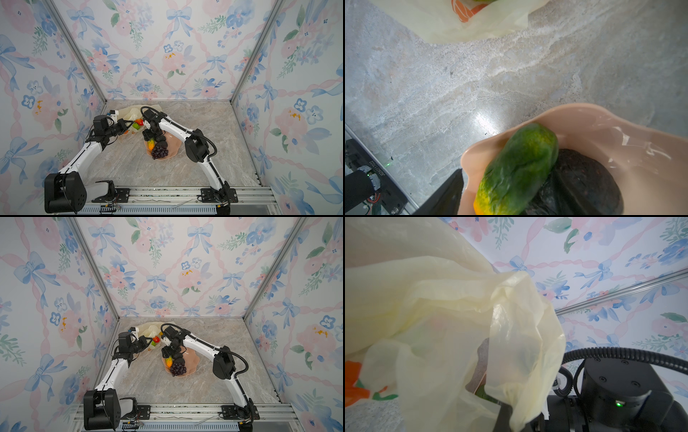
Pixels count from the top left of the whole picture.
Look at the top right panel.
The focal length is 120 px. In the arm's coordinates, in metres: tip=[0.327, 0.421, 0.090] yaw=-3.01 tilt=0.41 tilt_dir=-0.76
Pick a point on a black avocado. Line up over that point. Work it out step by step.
Black avocado: at (582, 182)
Going straight down, the gripper lands at: (509, 176)
Offset right in the picture ≈ 0.057 m
Offset up in the picture ≈ -0.005 m
Picture right, in the arm's axes = (cos(yaw), sin(yaw)) = (cos(-3.01), sin(-3.01)) = (-0.991, -0.131)
Picture up, in the arm's axes = (-sin(yaw), cos(yaw)) = (0.131, -0.991)
Move = offset right · picture right + offset up · picture up = 0.057 · (-0.991, -0.131) + (-0.005) · (0.131, -0.991) = (-0.057, -0.003) m
Goal = tip + move = (0.327, 0.421) + (-0.057, -0.003) = (0.270, 0.418) m
Distance to move = √((-0.057)² + (-0.003)²) = 0.057 m
Already lined up (within 0.02 m)? 0.057 ≥ 0.02, so no
